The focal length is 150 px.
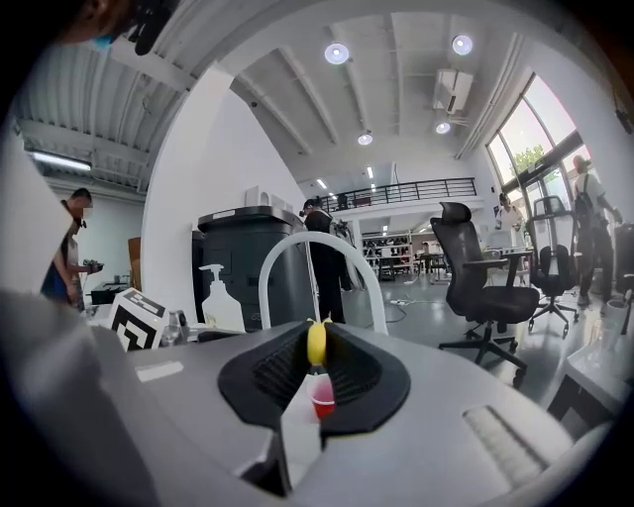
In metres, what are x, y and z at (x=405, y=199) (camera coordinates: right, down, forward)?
(3.169, -1.822, 4.971)

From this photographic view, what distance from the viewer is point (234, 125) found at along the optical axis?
1.764 meters

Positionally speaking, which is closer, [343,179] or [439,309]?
[439,309]

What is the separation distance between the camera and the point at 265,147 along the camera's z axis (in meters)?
2.515

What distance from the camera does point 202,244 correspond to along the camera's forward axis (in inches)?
28.04

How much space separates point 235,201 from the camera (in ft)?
6.170

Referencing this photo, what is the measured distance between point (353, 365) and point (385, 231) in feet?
20.977

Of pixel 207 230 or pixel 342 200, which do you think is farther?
pixel 342 200

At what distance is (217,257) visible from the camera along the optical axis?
0.636 metres

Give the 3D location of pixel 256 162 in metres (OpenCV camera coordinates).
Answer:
(-1.106, -1.479, 2.258)

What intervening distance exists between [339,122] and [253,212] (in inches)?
242.02

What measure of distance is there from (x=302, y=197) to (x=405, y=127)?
4.681 m

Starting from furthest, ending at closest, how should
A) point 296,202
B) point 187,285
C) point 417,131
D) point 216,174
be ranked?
point 417,131
point 296,202
point 216,174
point 187,285

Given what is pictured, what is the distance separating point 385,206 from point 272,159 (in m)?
4.090

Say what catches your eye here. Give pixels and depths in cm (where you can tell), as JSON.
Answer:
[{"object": "cup", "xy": [322, 393]}, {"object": "brush", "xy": [315, 341], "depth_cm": 8.9}]

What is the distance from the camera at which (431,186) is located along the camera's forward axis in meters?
4.408

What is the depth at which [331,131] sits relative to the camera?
4.857 meters

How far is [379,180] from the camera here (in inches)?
221.06
